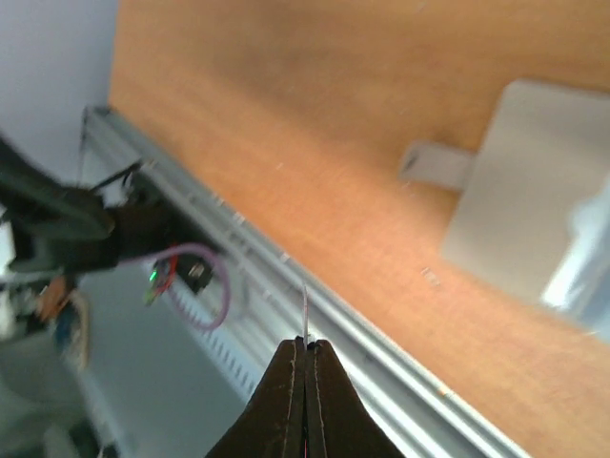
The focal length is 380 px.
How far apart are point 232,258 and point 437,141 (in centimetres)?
23.0

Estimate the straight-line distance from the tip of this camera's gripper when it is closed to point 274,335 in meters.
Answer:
0.256

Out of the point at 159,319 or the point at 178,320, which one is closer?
the point at 178,320

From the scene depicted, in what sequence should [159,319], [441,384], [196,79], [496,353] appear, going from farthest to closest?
1. [159,319]
2. [196,79]
3. [441,384]
4. [496,353]

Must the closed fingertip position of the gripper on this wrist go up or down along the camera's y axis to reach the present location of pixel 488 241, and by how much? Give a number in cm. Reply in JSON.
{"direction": "up", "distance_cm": 2.5}

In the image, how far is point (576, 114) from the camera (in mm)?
174

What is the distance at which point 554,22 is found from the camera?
0.179 m

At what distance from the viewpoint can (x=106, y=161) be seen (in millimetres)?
577

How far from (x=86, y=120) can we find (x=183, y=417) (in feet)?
1.605

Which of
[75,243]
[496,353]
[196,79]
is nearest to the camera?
[496,353]

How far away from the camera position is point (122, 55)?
0.510 meters

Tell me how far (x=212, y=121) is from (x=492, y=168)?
0.902 feet

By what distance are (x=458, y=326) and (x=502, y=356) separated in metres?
0.027

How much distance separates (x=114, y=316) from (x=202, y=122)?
1.298 ft

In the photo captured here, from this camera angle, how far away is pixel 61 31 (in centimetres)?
53.6

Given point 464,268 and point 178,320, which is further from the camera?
point 178,320

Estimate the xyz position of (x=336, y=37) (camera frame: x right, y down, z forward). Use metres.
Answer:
(0.025, -0.134, 0.266)

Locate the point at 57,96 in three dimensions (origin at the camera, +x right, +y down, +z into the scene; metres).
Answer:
(-0.381, -0.201, 0.577)

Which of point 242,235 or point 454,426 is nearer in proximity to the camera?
point 454,426

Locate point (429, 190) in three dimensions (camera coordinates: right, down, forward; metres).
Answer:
(0.078, -0.022, 0.231)

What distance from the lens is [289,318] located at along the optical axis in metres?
0.328

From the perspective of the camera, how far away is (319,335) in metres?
0.305

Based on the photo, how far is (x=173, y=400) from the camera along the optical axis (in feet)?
1.610

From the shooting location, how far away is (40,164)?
61.4cm

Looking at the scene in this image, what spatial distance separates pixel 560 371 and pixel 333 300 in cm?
15.1

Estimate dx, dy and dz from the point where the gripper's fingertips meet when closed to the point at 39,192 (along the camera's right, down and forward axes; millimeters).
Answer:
(-99, -47, 44)

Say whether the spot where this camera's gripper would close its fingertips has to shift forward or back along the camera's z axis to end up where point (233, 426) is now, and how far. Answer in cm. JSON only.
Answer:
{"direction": "back", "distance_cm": 3.8}
